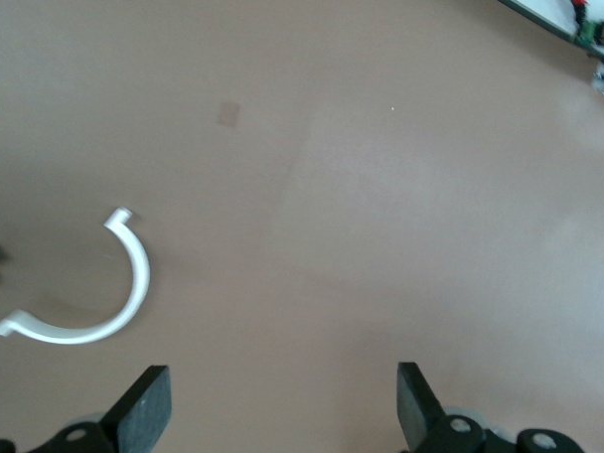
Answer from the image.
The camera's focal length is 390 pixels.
[request] how far away is the spot at pixel [22, 378] from the camera in this shot
Use cm. Return JSON.
[reply] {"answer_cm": 47.0}
[request] Let me know the depth of the spot at pixel [322, 383]. Use cm. Return JSON.
[reply] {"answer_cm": 55.4}
[request] depth of the spot at pixel [113, 364]
Use cm. Return JSON.
[reply] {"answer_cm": 49.0}
